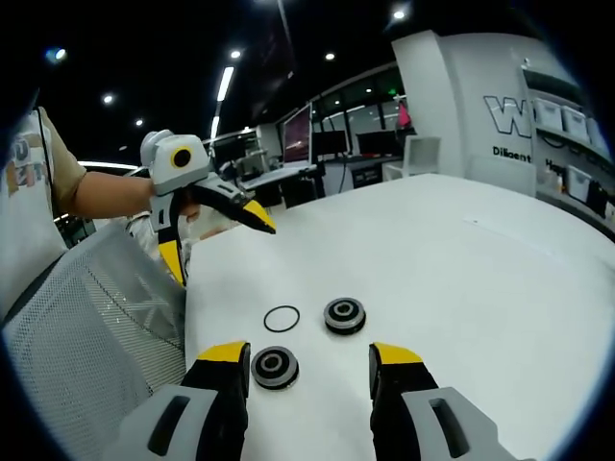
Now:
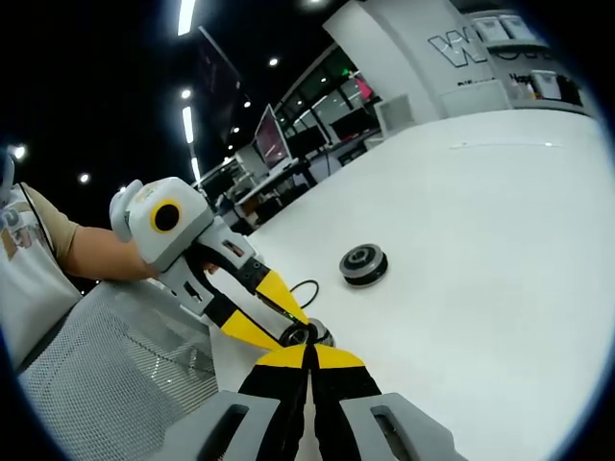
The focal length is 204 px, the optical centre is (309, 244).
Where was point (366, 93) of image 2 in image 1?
[403, 121]
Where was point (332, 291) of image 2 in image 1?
[311, 328]
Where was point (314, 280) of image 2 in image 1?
[297, 309]
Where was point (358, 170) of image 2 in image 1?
[368, 199]
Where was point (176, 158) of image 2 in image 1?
[200, 110]
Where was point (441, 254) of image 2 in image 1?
[413, 333]
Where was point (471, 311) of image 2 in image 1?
hidden
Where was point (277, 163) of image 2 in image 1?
[294, 160]
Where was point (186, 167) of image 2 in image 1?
[206, 122]
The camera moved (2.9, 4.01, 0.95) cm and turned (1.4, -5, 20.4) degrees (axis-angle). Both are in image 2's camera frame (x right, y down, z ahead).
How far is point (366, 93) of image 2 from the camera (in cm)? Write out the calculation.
In image 1: (403, 121)
Lens distortion: too large to triangulate
Depth ≈ 181.7 cm
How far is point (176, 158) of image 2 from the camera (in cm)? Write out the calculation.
In image 1: (200, 110)
Lens distortion: too large to triangulate
Depth ≈ 312.0 cm
